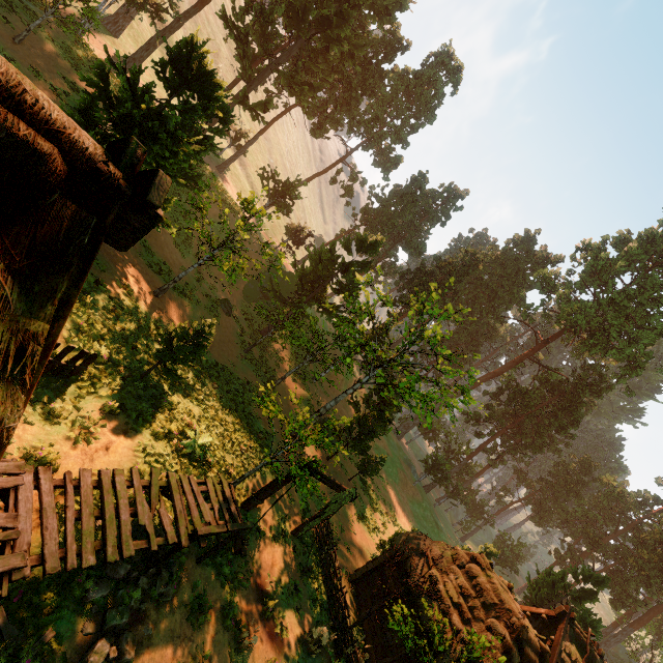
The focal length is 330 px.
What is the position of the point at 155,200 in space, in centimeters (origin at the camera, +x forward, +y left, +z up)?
(302, 160, 119)

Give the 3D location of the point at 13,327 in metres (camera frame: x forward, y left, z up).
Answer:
(2.36, 2.26, 0.03)

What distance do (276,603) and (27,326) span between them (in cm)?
1400

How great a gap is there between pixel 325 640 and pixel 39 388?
41.2ft

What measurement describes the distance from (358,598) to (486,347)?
6352 centimetres

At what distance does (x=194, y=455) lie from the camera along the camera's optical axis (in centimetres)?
1223

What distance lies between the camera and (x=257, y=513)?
14.3m

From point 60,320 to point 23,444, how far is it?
8.13 meters

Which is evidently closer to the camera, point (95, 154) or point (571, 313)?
point (95, 154)

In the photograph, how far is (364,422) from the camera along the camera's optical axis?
26.2m

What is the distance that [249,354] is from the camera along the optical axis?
25.3m

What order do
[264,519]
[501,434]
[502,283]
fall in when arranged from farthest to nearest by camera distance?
[502,283], [501,434], [264,519]

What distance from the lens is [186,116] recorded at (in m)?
10.1

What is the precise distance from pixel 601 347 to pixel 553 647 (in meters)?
36.4

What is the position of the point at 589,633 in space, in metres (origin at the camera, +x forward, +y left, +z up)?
(17.89, -13.95, -16.30)

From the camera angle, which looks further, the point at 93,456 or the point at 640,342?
the point at 640,342

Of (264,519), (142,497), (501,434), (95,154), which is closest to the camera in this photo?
(95,154)

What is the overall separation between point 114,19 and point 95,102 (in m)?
30.4

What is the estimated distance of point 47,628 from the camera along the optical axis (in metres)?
6.33

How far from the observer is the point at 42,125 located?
2363 millimetres

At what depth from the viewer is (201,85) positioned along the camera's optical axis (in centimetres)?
1023

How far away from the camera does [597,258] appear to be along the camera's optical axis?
45.1 metres

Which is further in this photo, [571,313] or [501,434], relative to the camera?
[501,434]
